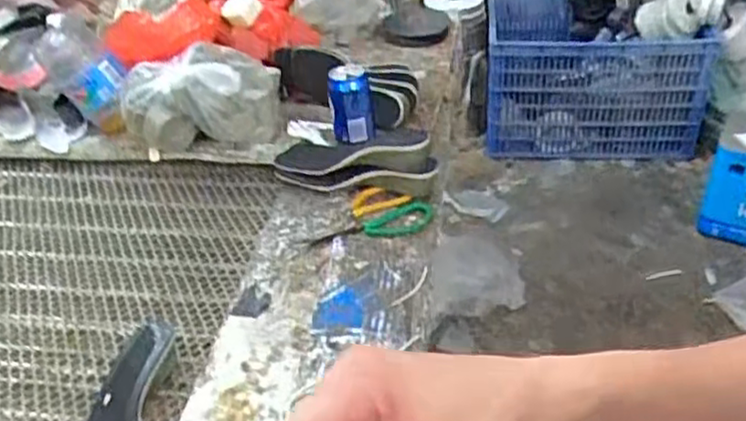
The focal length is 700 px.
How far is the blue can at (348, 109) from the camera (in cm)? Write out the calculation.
Edge pixels: (344, 65), (356, 143)
True size across the view ~ 12.2 cm
Apparent size = sqrt((356 - 344)**2 + (143 - 65)**2) = 79 px
Distance from the camera = focal length * true size / apparent size = 700 * 12.2 / 79 = 108.1 cm
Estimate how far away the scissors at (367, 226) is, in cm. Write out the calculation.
Edge pixels: (303, 240), (424, 227)
True size across the view ~ 17.0 cm
Apparent size = sqrt((424 - 303)**2 + (240 - 227)**2) = 122 px
Distance from the camera = focal length * true size / apparent size = 700 * 17.0 / 122 = 97.5 cm
